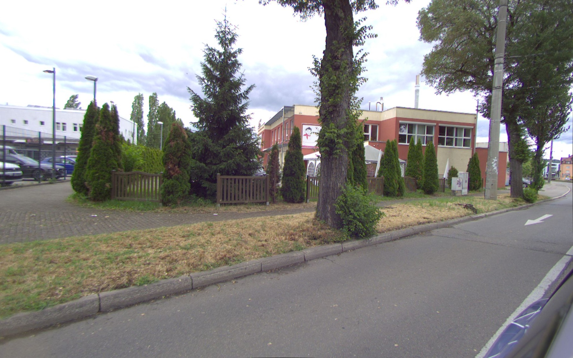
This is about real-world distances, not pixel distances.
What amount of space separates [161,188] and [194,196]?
4.12 ft

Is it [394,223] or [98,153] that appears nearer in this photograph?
[394,223]

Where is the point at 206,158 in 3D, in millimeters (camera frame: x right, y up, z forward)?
(-2960, 639, 11517)

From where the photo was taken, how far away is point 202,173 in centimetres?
1070

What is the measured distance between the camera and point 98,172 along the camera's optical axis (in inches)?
389

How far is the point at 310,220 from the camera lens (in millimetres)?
6879

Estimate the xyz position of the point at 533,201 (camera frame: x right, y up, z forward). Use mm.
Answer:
(14939, -1481, 17679)

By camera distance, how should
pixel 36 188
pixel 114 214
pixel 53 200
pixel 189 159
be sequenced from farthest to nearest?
pixel 36 188
pixel 53 200
pixel 189 159
pixel 114 214

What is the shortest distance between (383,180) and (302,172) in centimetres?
612

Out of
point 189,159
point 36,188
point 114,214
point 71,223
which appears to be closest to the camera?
point 71,223

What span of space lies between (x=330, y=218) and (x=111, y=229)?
15.9 ft

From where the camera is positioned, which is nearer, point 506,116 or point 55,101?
point 55,101

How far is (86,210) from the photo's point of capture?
336 inches

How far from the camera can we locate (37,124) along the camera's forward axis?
5575 cm

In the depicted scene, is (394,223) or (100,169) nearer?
(394,223)

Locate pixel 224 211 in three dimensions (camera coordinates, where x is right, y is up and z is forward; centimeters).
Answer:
(-186, -111, 945)

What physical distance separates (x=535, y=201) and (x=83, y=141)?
23726 millimetres

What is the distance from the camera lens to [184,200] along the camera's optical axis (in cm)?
1051

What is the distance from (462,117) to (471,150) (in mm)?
3179

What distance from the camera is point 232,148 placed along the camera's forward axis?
38.6 feet

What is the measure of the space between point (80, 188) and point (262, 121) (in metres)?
33.9

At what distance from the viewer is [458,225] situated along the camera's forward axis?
9.37 metres

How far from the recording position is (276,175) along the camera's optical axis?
11.7 m
